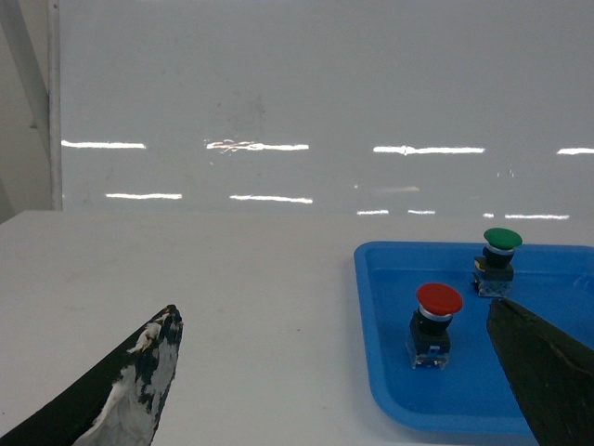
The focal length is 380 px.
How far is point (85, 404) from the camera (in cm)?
6.4
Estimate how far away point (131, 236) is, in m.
0.576
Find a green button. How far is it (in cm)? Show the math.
Position in the image: (499, 237)
Endpoints: (485, 238), (521, 238)
Apparent span = 521 - 485 = 36 px
Physical span ~ 3.8 cm
Depth = focal length * physical span / apparent span = 380 * 3.8 / 36 = 40.1 cm
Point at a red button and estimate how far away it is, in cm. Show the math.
Position in the image: (440, 299)
Endpoints: (418, 299), (461, 299)
Apparent span = 461 - 418 = 43 px
Physical span ~ 3.9 cm
Depth = focal length * physical span / apparent span = 380 * 3.9 / 43 = 34.5 cm
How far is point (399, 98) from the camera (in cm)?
61.9
